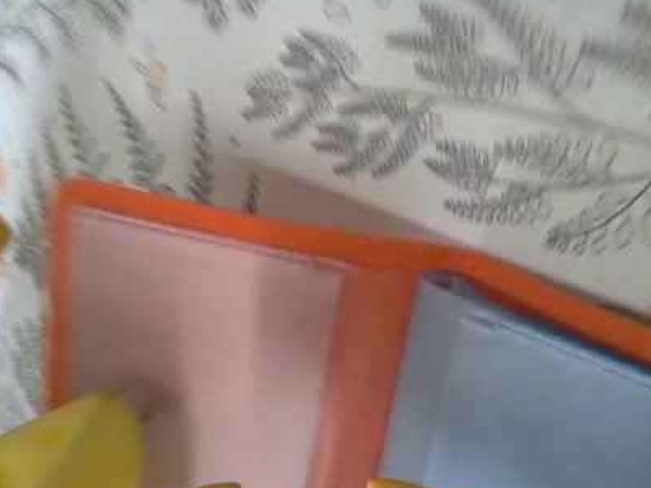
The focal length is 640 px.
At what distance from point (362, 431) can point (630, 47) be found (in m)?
0.073

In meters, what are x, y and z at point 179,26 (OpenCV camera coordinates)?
(-0.035, -0.052, 0.153)

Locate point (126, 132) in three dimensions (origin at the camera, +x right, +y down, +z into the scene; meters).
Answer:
(-0.056, -0.031, 0.177)

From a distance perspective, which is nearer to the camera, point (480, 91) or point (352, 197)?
point (480, 91)

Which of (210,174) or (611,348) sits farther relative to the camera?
(210,174)

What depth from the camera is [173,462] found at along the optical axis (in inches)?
5.00

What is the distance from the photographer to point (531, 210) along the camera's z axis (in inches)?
3.85

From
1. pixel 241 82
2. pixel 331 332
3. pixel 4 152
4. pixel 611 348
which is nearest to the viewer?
pixel 611 348

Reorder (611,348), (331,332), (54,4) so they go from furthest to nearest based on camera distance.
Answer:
1. (54,4)
2. (331,332)
3. (611,348)

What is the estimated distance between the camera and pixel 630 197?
8.8 centimetres

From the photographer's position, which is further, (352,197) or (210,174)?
(210,174)

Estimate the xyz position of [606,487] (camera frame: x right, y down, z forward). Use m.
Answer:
(0.037, 0.032, 0.083)

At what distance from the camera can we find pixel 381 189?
0.384 ft

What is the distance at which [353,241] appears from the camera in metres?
0.105

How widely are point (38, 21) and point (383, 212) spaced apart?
0.498 feet

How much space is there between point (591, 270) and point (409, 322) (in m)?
0.029

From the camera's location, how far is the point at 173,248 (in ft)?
0.381

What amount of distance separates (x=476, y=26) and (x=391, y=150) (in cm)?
2.5

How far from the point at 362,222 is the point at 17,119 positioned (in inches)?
6.57

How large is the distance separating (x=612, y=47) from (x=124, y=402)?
0.100m

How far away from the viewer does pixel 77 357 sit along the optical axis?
0.128 metres

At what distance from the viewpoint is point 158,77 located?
0.162 meters

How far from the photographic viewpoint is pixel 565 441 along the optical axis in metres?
0.087
